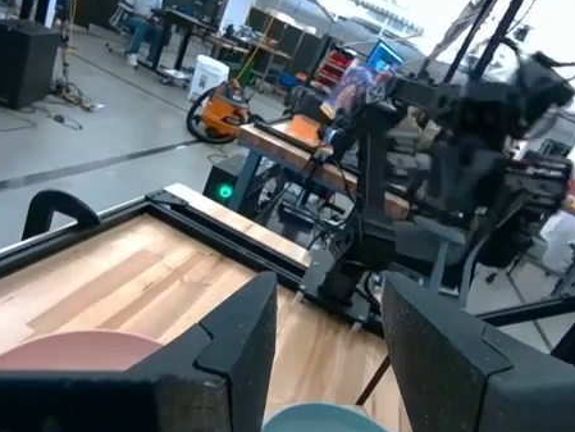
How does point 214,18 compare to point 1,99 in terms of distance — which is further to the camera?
point 214,18

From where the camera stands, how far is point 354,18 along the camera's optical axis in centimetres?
464.1

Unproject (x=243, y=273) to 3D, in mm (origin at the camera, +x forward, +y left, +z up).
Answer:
(706, 73, -98)

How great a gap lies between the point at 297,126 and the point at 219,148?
2.479 metres

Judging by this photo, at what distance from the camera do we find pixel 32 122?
315.4 centimetres

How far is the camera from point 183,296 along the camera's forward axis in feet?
1.919

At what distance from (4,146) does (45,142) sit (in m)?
0.307

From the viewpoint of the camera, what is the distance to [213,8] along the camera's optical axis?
4.938 metres

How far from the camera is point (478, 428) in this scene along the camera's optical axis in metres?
0.061

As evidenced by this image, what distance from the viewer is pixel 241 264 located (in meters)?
0.727

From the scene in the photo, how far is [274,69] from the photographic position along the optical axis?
4.837m

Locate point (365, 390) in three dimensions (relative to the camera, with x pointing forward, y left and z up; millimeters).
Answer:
(552, -105, -234)

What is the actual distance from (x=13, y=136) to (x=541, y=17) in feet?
16.592

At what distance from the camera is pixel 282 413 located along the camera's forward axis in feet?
1.242

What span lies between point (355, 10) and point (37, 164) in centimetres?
364.7

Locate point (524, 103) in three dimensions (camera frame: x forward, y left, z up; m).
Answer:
(0.415, -0.242, 0.115)

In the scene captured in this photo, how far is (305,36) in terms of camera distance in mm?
4667

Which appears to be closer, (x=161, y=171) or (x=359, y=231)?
(x=359, y=231)

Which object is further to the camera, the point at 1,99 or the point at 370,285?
the point at 1,99

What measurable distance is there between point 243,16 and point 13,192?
356.8 cm

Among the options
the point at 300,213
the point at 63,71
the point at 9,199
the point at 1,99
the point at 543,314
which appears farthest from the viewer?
the point at 63,71

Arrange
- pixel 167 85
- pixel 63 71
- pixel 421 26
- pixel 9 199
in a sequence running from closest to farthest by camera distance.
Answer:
1. pixel 9 199
2. pixel 63 71
3. pixel 421 26
4. pixel 167 85

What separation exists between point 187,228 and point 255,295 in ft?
2.223
